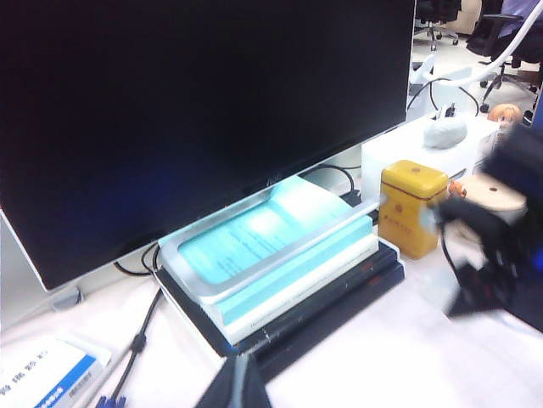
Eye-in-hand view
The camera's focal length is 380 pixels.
- Which is closer: the books near (297, 264), pixel (84, 263)?
- pixel (84, 263)
- Check which of pixel (340, 158) and the yellow tin near (411, 207) is farther from the camera.
- pixel (340, 158)
- How much more remote from the camera is pixel (432, 339) than pixel (128, 87) (cm)? A rough figure will do. Write numbers in words.
- sixteen centimetres
- How far does pixel (257, 252) sit from the yellow tin near (411, 207) (cm)? A rough figure will do. Write numbers in words.
- twenty-four centimetres
- Check which of pixel (211, 176) and pixel (82, 349) is farther from the camera.
- pixel (82, 349)
- what is distance of pixel (257, 252) to the camera
Use cm. A rough figure will do. Write numbers in words.
- fifty-one centimetres
